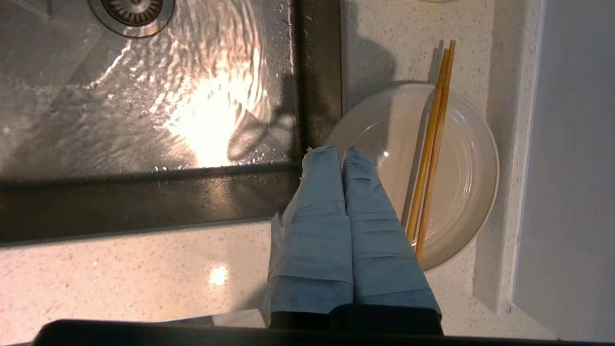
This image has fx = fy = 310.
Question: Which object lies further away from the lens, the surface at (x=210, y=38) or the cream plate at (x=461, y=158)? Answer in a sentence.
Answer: Between the surface at (x=210, y=38) and the cream plate at (x=461, y=158), the object deeper in the scene is the surface at (x=210, y=38).

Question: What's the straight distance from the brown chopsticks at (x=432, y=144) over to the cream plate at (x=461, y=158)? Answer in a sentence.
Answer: From the brown chopsticks at (x=432, y=144) to the cream plate at (x=461, y=158) it is 4.5cm.

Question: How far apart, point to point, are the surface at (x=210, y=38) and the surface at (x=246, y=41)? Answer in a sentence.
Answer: From the surface at (x=210, y=38) to the surface at (x=246, y=41) it is 5.5cm.

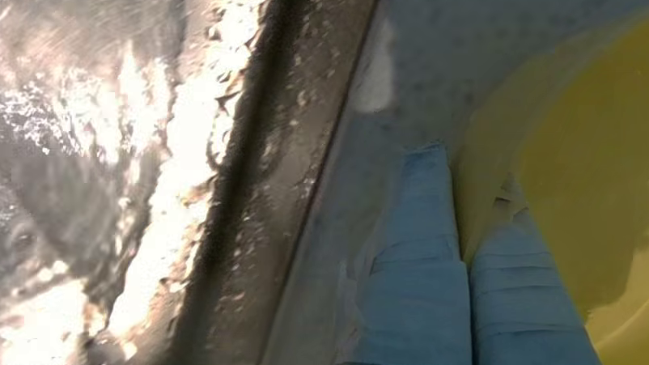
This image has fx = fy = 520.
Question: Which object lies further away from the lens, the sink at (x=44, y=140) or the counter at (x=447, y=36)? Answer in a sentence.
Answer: Between the sink at (x=44, y=140) and the counter at (x=447, y=36), the object deeper in the scene is the sink.

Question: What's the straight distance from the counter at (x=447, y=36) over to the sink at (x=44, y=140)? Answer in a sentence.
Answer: From the counter at (x=447, y=36) to the sink at (x=44, y=140) it is 29.2cm.

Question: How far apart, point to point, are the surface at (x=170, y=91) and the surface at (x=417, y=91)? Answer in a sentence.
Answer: From the surface at (x=170, y=91) to the surface at (x=417, y=91) it is 23.9cm.

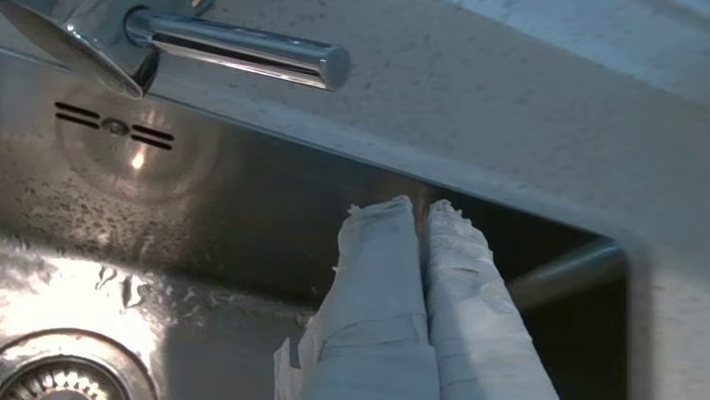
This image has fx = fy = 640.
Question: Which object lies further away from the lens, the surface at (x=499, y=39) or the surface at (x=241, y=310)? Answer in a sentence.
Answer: Between the surface at (x=499, y=39) and the surface at (x=241, y=310), the object deeper in the scene is the surface at (x=241, y=310).

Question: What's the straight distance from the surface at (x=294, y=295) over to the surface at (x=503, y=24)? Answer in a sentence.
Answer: From the surface at (x=294, y=295) to the surface at (x=503, y=24) it is 22.8cm.

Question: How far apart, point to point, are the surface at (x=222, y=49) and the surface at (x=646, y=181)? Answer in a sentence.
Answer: From the surface at (x=222, y=49) to the surface at (x=646, y=181) it is 24.5cm.

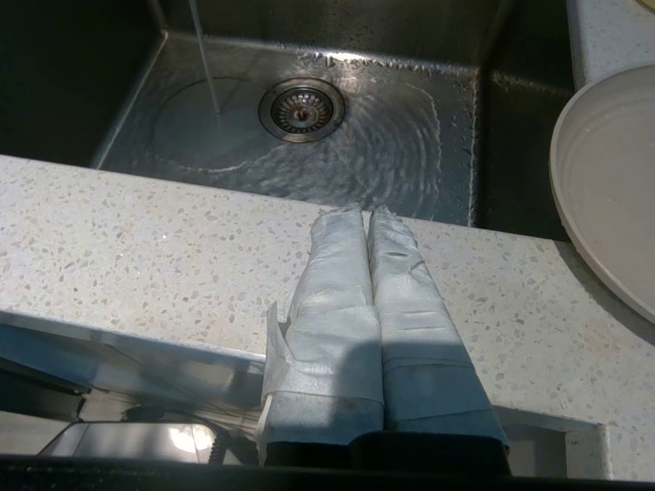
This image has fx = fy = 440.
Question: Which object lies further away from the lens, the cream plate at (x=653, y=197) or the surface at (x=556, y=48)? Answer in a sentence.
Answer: Between the cream plate at (x=653, y=197) and the surface at (x=556, y=48), the object deeper in the scene is the surface at (x=556, y=48).

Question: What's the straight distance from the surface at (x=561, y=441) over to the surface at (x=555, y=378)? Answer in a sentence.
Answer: From the surface at (x=561, y=441) to the surface at (x=555, y=378) it is 4.3cm.

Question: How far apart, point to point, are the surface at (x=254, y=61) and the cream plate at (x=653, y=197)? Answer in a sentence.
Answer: From the surface at (x=254, y=61) to the cream plate at (x=653, y=197) it is 55.0cm.

